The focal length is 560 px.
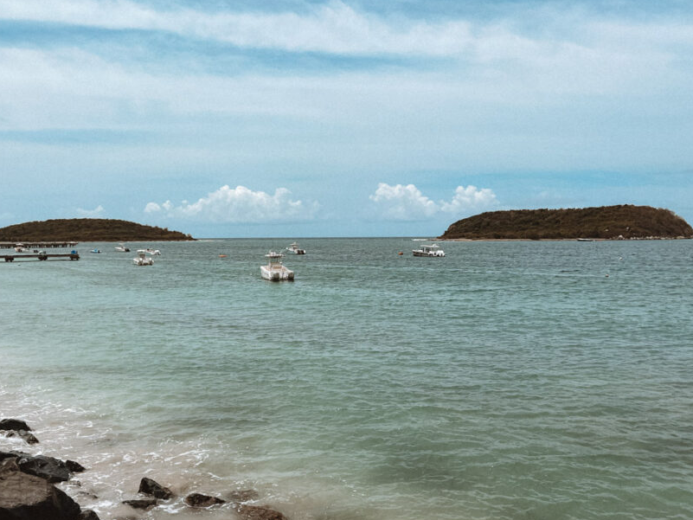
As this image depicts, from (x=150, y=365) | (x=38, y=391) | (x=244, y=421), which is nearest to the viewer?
(x=244, y=421)

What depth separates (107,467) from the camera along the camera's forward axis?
13077mm

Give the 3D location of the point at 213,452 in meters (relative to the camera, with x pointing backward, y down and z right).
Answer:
(-14.18, 4.89, -3.40)

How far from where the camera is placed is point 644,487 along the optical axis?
41.2 feet

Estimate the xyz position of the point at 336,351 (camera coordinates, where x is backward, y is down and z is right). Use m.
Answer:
(-26.88, 4.40, -0.53)

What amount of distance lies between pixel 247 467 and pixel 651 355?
21.3 metres

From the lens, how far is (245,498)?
11.6 meters

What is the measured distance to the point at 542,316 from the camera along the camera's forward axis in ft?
129

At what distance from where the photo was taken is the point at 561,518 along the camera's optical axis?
36.8ft

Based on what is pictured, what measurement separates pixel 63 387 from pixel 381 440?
12.5 meters

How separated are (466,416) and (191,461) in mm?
8136

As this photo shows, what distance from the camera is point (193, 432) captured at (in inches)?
617

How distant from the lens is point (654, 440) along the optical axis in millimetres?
15320

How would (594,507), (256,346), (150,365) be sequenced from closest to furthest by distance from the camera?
(594,507), (150,365), (256,346)

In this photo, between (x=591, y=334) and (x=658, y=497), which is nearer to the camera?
(x=658, y=497)

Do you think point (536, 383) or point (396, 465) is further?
point (536, 383)

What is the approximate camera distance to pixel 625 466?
13647 mm

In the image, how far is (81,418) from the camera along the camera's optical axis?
16.8 m

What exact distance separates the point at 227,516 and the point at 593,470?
8405 mm

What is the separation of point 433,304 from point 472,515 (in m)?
35.9

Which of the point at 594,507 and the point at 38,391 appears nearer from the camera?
the point at 594,507

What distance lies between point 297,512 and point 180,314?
3143 centimetres

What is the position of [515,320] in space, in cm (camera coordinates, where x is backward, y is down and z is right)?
(-3743, 397, 1098)
